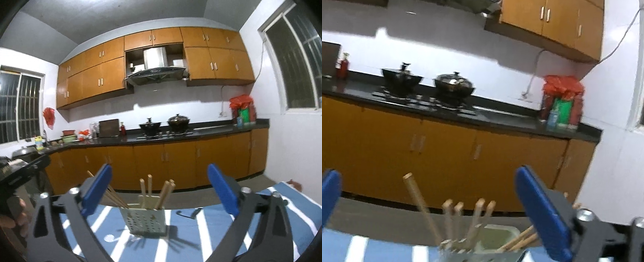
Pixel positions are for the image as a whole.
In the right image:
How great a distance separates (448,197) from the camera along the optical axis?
1644 millimetres

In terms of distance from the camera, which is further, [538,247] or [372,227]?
[372,227]

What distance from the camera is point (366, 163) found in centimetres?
138.7

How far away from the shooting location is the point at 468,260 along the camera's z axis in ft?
1.06

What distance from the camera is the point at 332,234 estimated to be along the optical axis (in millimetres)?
380

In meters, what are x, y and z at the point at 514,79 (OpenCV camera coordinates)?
(0.318, -0.486, 2.193)

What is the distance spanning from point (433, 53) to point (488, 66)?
51.8 cm

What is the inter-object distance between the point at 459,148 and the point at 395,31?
3.745 feet

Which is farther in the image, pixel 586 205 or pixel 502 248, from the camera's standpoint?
pixel 586 205

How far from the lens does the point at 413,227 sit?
4.709 feet

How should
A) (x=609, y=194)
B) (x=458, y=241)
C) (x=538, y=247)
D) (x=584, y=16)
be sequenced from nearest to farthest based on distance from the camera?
(x=458, y=241) < (x=538, y=247) < (x=609, y=194) < (x=584, y=16)

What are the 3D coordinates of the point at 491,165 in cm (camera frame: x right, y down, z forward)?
(6.5, 24.8, 167.4)

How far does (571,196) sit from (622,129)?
30.32 inches

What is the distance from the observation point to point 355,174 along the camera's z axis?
138.5 centimetres

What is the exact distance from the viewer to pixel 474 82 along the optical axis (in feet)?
6.81

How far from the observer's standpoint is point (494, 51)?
6.770 feet

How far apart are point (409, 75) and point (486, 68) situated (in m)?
0.83

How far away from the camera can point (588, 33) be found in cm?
192.2

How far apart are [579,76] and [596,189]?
1.19 metres

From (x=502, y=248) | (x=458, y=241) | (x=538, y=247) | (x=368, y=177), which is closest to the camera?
(x=458, y=241)

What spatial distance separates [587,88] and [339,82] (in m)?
2.33

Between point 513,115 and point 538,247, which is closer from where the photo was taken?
point 538,247

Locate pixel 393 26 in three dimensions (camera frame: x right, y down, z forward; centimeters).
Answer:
(-74.7, -89.5, 172.3)
